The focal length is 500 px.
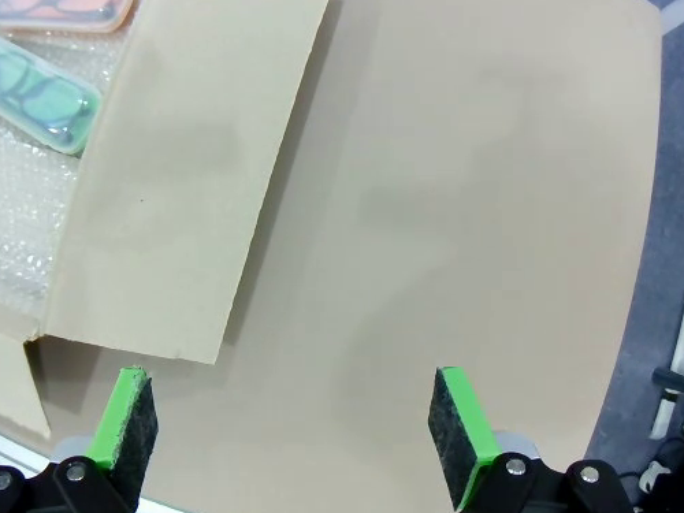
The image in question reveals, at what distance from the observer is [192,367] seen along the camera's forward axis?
0.376 m

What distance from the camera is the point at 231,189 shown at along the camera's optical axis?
33.5 centimetres

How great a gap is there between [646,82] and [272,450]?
19.23 inches

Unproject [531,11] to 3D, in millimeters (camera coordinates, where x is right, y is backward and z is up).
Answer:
(178, -399, 227)

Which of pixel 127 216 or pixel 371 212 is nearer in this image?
pixel 127 216

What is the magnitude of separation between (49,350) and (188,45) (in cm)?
27.6

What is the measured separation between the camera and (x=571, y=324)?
0.396m

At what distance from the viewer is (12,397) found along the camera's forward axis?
0.297 meters

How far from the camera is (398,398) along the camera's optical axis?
0.385 metres

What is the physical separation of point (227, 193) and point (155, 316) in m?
0.098

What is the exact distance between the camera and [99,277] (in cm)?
29.2

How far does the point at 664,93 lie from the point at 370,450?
5.002 ft

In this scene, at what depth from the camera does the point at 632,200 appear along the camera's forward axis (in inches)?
15.82

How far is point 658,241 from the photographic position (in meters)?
1.283

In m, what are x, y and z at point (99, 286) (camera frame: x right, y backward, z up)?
(-0.156, -0.293, -0.020)

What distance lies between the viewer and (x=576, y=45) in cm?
40.2

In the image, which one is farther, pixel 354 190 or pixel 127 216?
pixel 354 190

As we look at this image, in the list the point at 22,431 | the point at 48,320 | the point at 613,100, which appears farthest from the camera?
the point at 613,100

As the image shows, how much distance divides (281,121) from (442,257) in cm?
16.4

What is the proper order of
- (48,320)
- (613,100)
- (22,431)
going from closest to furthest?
(48,320)
(22,431)
(613,100)

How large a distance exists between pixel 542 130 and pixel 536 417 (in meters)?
0.249

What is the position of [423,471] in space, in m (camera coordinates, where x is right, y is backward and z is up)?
(0.069, -0.385, -0.180)
